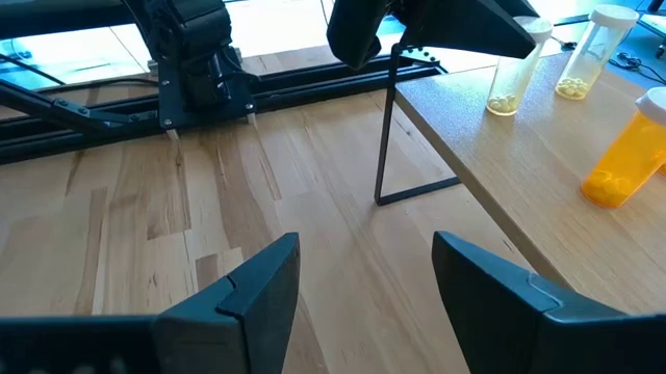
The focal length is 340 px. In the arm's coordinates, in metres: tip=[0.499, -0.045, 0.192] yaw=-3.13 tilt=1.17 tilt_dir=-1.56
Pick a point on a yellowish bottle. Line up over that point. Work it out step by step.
Yellowish bottle: pixel (635, 157)
Where the gripper would land: below the image
Error right in the image ~ 0.137 m
Error up in the image ~ 0.065 m
Image right, in the arm's axes = (cos(yaw), sin(yaw)) = (cos(-3.13), sin(-3.13)) = (-1.000, -0.012)
Image up, in the arm's axes = (-sin(yaw), cos(yaw)) = (0.012, -1.000)
Move = error right * image right + error up * image up = 0.137 * (-1.000, -0.012) + 0.065 * (0.012, -1.000) = (-0.136, -0.067) m
New position = tip + move = (0.499, -0.045) + (-0.136, -0.067) = (0.363, -0.112) m
Distance to move = sqrt((-0.136)**2 + (-0.067)**2) = 0.152 m
Lined up to begin with (within 0.02 m)? 0.152 >= 0.02, so no
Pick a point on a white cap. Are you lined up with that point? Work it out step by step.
White cap: pixel (611, 16)
Where the gripper would land: below the image
Error right in the image ~ 0.167 m
Error up in the image ~ 0.172 m
Image right, in the arm's axes = (cos(yaw), sin(yaw)) = (cos(-3.13), sin(-3.13)) = (-1.000, -0.012)
Image up, in the arm's axes = (-sin(yaw), cos(yaw)) = (0.012, -1.000)
Move = error right * image right + error up * image up = 0.167 * (-1.000, -0.012) + 0.172 * (0.012, -1.000) = (-0.165, -0.174) m
New position = tip + move = (0.499, -0.045) + (-0.165, -0.174) = (0.334, -0.219) m
Distance to move = sqrt((-0.165)**2 + (-0.174)**2) = 0.240 m
Lined up (within 0.02 m)? 0.240 >= 0.02, so no
